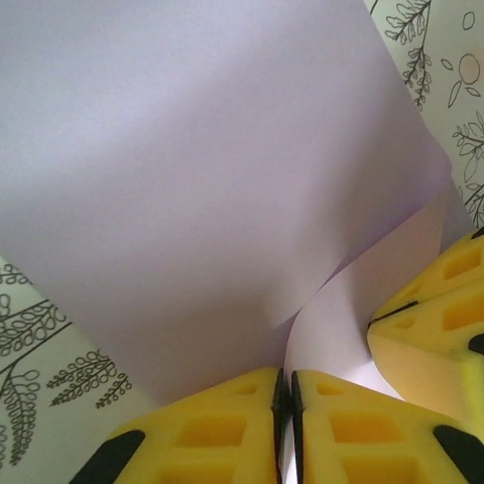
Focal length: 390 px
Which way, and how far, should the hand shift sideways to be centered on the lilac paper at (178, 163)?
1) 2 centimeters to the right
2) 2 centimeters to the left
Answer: 2) 2 centimeters to the left
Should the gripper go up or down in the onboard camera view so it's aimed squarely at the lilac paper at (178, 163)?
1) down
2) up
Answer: 2) up
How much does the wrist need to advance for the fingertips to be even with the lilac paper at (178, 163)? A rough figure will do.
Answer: 1 centimeter.
